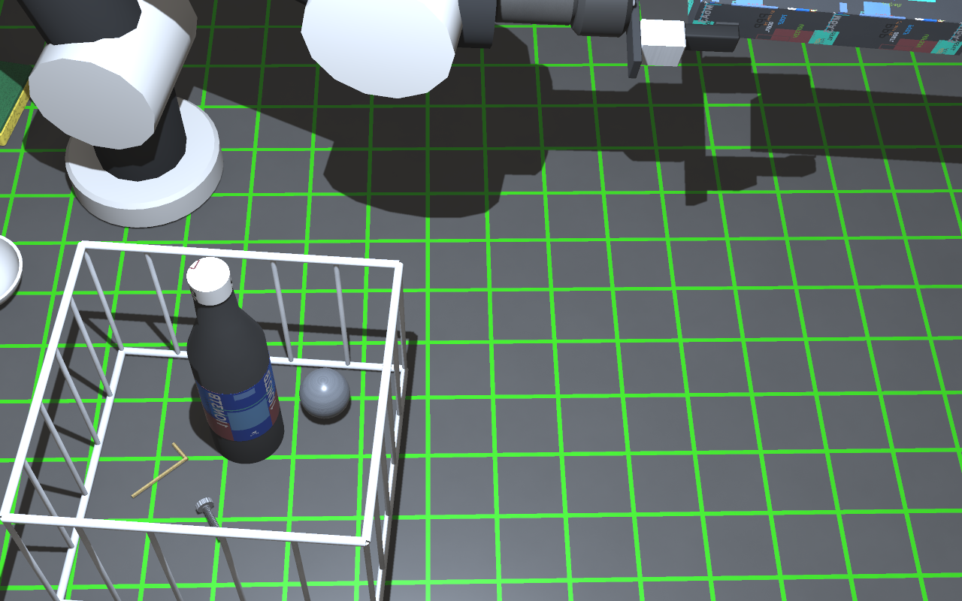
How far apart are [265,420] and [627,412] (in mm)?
308

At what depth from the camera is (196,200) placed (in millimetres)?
1252

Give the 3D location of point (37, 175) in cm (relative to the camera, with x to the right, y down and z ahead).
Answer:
(-42.6, -12.0, 128.5)

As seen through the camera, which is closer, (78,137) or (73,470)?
(73,470)

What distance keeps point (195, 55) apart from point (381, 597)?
2.052ft

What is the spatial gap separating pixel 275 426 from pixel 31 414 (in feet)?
0.691

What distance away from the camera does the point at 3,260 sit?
121.7 centimetres

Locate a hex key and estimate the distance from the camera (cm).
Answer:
(164, 472), 110.7 cm

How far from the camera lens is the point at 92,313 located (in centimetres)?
119.7

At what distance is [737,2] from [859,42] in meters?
0.107

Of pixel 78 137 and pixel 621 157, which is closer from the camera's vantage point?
pixel 78 137

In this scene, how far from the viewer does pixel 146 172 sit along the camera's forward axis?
1.231 meters

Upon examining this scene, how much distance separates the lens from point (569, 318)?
1.204 metres

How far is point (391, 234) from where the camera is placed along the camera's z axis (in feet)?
4.111

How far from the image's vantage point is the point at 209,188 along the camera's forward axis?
126.2cm

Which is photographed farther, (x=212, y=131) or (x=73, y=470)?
(x=212, y=131)

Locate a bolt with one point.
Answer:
[206,508]

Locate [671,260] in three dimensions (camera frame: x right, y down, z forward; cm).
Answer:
(17.7, -3.7, 124.3)

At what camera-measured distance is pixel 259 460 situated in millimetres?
1116
